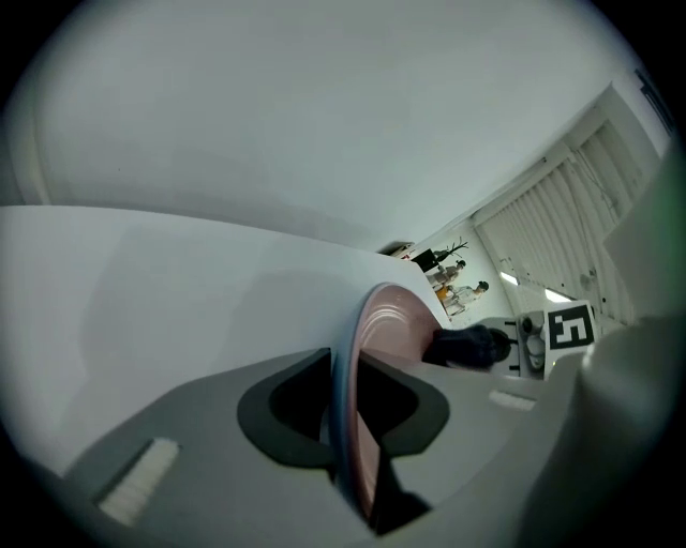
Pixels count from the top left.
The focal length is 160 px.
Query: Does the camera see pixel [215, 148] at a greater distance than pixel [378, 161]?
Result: Nope
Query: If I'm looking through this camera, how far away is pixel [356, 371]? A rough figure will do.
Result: 8 cm
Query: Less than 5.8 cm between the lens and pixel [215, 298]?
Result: Nope
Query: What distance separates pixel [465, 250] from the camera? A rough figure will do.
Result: 407 cm
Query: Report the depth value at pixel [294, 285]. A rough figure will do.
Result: 14 cm
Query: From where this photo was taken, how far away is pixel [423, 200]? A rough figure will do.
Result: 51 cm
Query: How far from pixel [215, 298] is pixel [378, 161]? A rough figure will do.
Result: 29 cm
